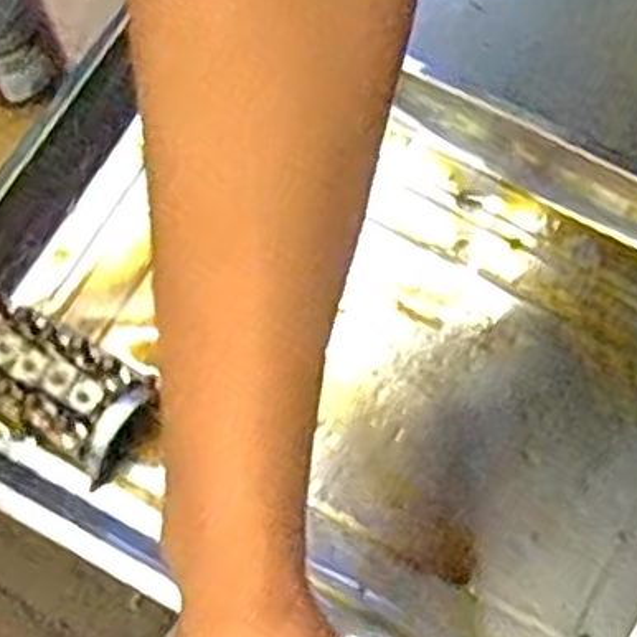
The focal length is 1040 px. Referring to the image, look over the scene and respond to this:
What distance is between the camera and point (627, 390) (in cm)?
59.3

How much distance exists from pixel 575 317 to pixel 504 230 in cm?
6.9

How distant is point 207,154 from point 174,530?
0.137 metres

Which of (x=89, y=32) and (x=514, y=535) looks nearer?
(x=514, y=535)

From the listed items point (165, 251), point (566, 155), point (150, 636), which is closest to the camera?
point (165, 251)

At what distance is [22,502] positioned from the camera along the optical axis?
58.4cm

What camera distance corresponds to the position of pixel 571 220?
2.079 ft

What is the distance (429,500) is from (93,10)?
1.275 ft

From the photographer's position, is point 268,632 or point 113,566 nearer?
point 268,632

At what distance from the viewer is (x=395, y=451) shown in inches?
23.13

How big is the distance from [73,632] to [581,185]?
395 millimetres

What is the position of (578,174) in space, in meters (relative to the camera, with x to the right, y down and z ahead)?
(0.160, -0.089, 0.643)

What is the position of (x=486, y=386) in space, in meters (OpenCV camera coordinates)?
(0.098, 0.040, 0.604)

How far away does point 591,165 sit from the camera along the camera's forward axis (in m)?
0.645

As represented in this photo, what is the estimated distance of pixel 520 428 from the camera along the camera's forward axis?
0.594 metres

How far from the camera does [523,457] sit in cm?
58.6

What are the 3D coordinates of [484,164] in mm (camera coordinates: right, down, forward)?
(102, -94, 642)

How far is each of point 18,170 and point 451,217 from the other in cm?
25.1

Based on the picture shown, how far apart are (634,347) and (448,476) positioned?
0.134 metres

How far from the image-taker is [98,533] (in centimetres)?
58.1

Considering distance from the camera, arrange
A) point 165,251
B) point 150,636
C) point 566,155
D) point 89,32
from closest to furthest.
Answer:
point 165,251 → point 150,636 → point 566,155 → point 89,32

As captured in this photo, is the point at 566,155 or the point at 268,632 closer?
the point at 268,632

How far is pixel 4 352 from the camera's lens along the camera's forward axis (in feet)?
1.899
